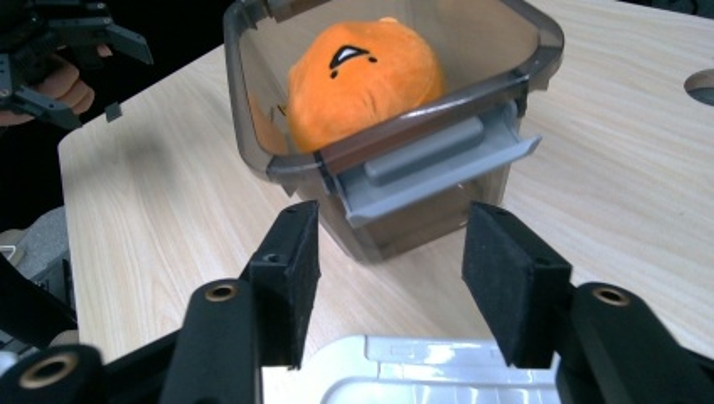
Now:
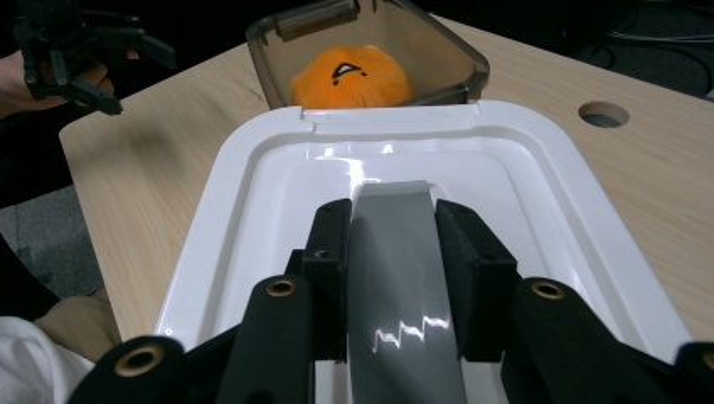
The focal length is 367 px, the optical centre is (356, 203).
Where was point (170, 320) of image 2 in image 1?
out of view
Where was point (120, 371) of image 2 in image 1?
on the gripper
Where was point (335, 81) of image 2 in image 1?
[334, 72]
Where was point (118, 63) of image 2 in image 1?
[89, 62]
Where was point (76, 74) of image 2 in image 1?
[38, 81]
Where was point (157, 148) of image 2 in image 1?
[151, 160]
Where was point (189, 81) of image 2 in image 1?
[191, 77]
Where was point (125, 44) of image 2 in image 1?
[92, 39]
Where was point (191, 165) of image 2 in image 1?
[184, 180]
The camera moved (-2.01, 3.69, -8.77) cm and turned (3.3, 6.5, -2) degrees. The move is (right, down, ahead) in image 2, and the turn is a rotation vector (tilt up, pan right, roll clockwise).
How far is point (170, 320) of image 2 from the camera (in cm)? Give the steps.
In image 1: out of view, so can't triangulate
Depth ≈ 10.3 cm
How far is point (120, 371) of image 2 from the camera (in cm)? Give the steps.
In image 1: it moves with the camera, so can't triangulate
Depth ≈ 5.3 cm
